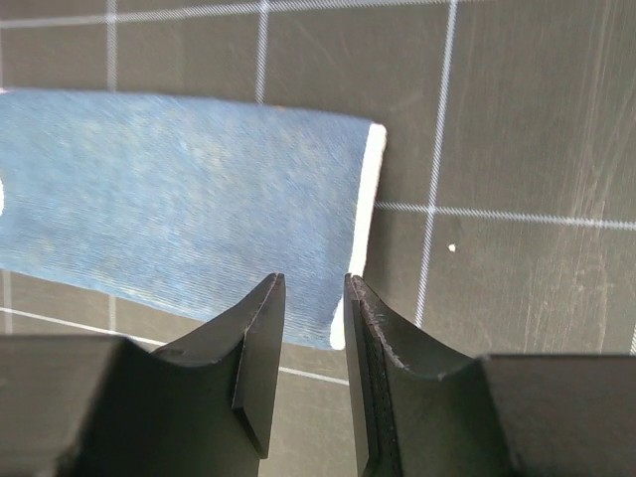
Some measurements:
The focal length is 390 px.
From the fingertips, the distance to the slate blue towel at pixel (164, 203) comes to thirteen centimetres.
